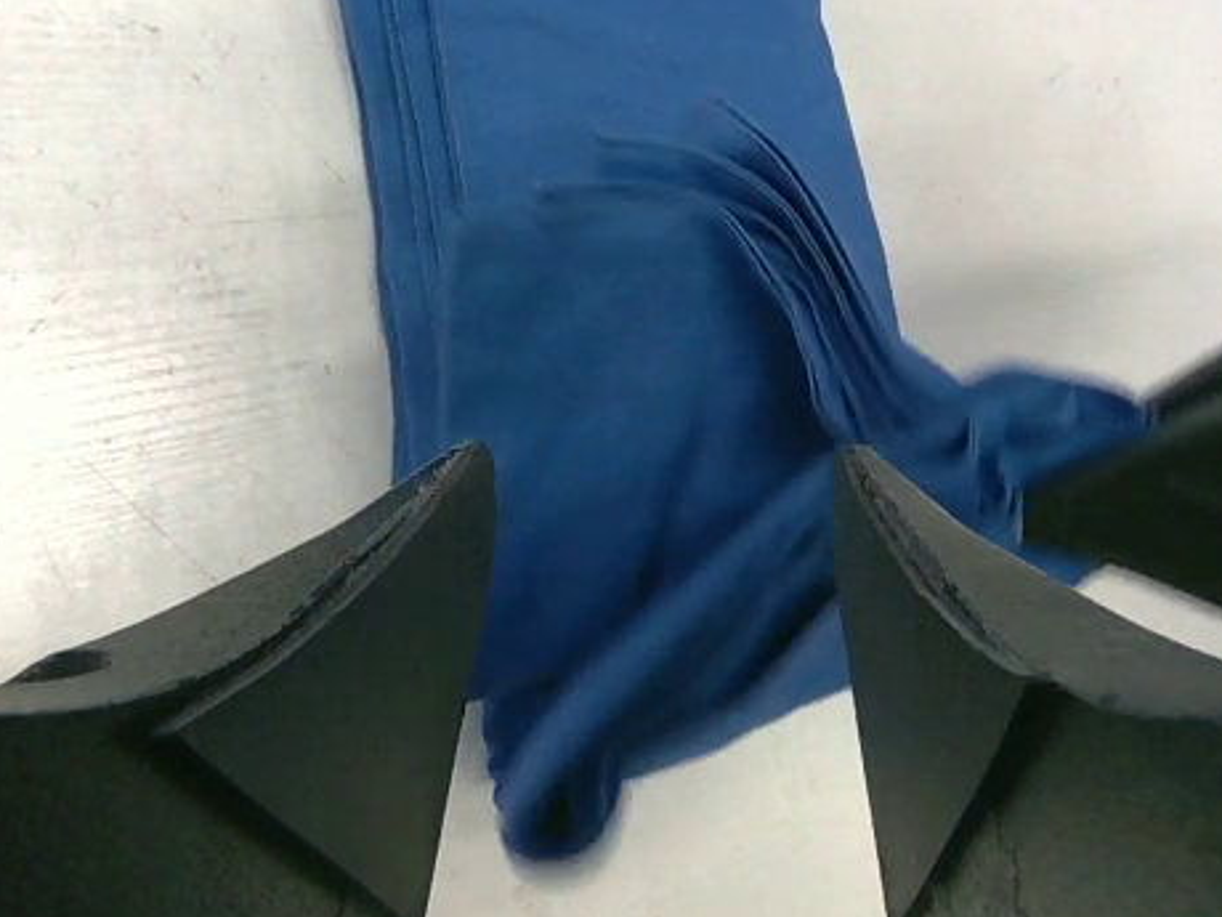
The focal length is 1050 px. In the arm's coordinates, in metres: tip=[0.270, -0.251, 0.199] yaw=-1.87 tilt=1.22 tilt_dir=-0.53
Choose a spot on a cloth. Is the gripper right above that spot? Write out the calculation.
Cloth: pixel (633, 272)
Going straight down, the gripper lands at: (349, 537)
Gap right in the picture ≈ 0.053 m
Gap up in the picture ≈ 0.071 m
Picture right, in the arm's axes = (cos(yaw), sin(yaw)) = (cos(-1.87), sin(-1.87)) = (-0.295, -0.956)
Picture up, in the arm's axes = (-sin(yaw), cos(yaw)) = (0.956, -0.295)
Move = gap right * picture right + gap up * picture up = 0.053 * (-0.295, -0.956) + 0.071 * (0.956, -0.295) = (0.052, -0.072) m
Goal = tip + move = (0.270, -0.251) + (0.052, -0.072) = (0.322, -0.323) m
Length of the move = sqrt(0.052^2 + (-0.072)^2) = 0.089 m
Lined up (within 0.02 m)? 0.089 >= 0.02, so no
